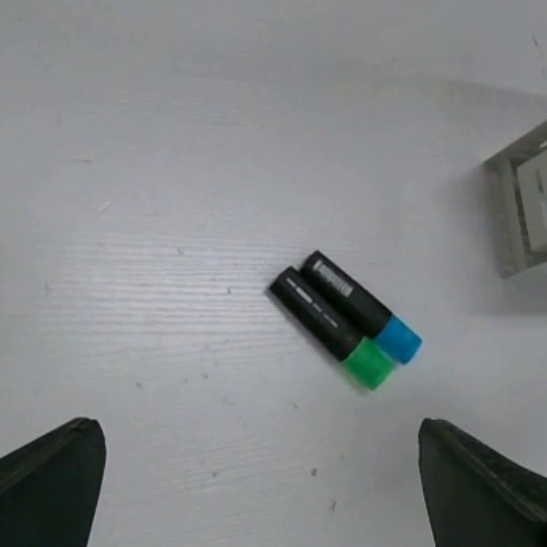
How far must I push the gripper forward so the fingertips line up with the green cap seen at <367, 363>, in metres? 0.191 metres from the fingertips.
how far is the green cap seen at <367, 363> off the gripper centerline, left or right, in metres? Looks like 0.066 metres to the right.
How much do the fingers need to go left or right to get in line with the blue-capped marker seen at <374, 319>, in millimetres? Probably 73 millimetres to the right.
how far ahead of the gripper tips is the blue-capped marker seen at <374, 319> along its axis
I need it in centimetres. About 22.1 centimetres along the axis.
